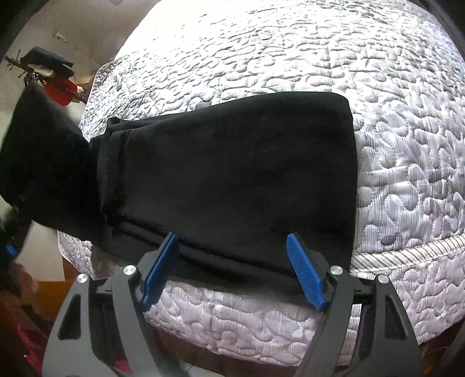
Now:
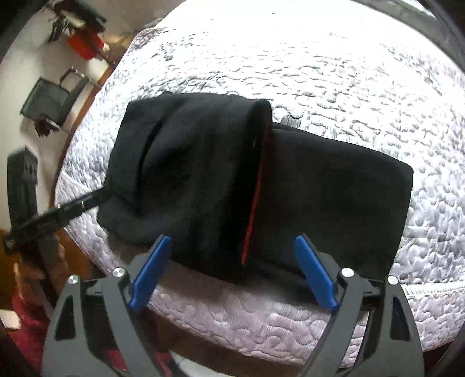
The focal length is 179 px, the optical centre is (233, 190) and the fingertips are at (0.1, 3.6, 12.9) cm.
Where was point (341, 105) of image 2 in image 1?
[251, 70]
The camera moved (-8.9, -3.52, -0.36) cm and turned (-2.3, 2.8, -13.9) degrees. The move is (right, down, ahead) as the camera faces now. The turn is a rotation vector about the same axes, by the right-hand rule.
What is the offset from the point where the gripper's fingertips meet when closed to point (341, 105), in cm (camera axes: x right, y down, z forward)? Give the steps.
Same point in image 1: (251, 70)
Lens distortion: too large to triangulate
Depth ≈ 18.0 cm
Right of the camera ≈ 13.7 cm
Down from the camera ≈ -11.0 cm
Offset = (right, down, depth) − fingertips = (13.7, -11.0, 18.0) − (0.1, 3.6, 12.9) = (13.6, -14.6, 5.1) cm
Between the fingers? no
